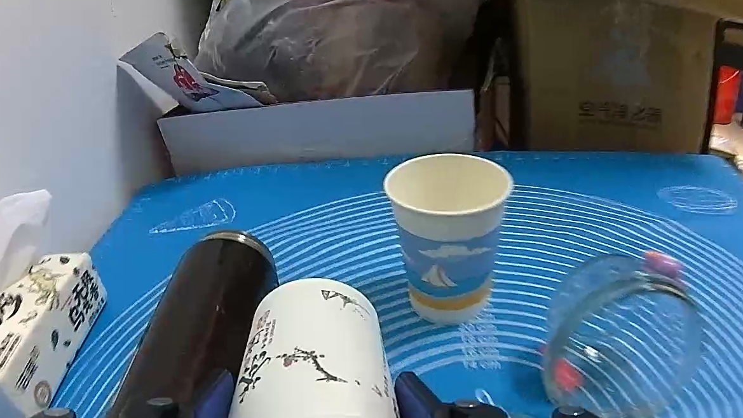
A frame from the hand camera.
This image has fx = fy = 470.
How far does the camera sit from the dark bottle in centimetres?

23.1 cm

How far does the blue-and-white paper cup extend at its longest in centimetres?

10.0 cm

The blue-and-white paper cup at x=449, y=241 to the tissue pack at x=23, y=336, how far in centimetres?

26.1 cm

